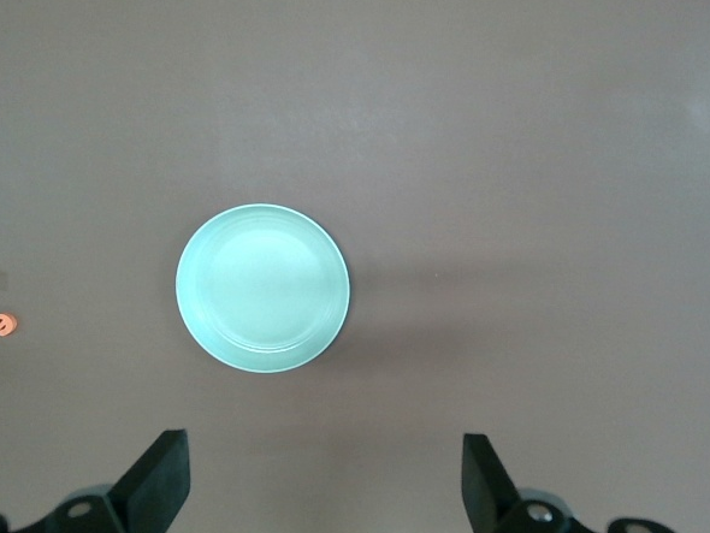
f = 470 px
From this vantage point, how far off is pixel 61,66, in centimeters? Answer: 51.9 centimeters
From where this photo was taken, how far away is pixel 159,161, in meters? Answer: 0.535 meters
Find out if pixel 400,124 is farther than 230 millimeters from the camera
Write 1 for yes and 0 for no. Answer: 1
